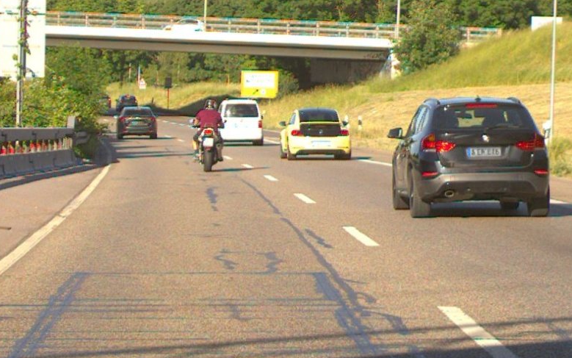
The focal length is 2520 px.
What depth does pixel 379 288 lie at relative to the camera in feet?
66.1

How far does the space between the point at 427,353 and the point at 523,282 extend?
6.16 metres

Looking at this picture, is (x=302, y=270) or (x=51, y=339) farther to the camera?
(x=302, y=270)

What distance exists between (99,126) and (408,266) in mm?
46225

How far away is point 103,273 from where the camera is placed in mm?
21759

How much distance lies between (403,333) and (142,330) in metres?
1.70

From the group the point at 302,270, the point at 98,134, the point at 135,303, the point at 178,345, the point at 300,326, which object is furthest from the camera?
the point at 98,134

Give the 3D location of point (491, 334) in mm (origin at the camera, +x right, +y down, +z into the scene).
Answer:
(1325, 993, 16256)

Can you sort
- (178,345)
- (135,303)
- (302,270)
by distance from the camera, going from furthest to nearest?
(302,270), (135,303), (178,345)

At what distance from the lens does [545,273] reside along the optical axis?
21.8 metres

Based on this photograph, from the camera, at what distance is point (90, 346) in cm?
1530

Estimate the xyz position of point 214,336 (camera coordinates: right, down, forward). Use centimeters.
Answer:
(-45, 99, 1596)

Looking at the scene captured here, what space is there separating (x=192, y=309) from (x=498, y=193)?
13.1m

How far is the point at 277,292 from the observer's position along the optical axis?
19779 millimetres

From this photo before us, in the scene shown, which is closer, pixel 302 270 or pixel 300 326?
pixel 300 326

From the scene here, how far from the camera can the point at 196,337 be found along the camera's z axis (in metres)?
16.0

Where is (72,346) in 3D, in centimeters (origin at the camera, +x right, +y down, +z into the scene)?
(-130, 101, 1529)

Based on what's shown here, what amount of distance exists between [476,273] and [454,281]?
2.50 feet

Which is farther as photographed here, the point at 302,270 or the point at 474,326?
the point at 302,270

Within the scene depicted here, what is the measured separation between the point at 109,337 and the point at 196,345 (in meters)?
0.82

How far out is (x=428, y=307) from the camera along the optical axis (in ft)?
60.5

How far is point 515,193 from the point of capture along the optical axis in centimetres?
3074

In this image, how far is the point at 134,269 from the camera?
22393 mm
